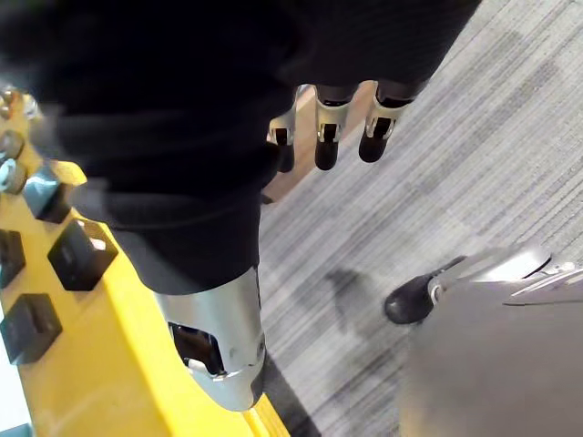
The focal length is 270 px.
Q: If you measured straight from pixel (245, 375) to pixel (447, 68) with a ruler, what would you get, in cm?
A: 73.1cm
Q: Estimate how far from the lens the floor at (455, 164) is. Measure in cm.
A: 55.2cm
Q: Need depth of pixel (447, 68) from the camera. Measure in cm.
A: 59.3cm
